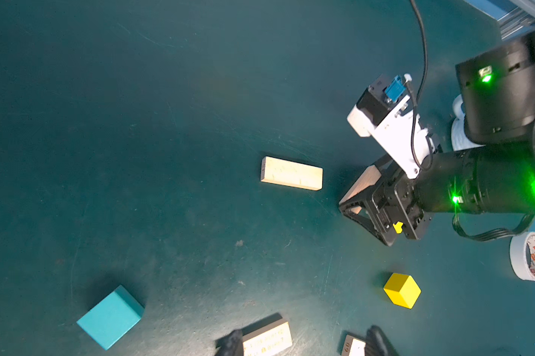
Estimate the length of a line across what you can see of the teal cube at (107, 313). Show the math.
Real size ≈ 3.0 cm
Edge pixels: (98, 303), (125, 332)
Size in pixels = √((125 − 98)² + (332 − 303)²) = 40 px
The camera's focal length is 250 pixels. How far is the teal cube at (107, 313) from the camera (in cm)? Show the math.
Depth = focal length × real size / size in pixels = 250 × 3.0 / 40 = 18.8 cm
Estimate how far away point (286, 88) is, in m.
0.322
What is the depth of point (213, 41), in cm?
28.7
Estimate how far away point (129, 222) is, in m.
0.232
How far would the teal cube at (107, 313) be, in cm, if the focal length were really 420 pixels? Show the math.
Depth = focal length × real size / size in pixels = 420 × 3.0 / 40 = 31.5 cm
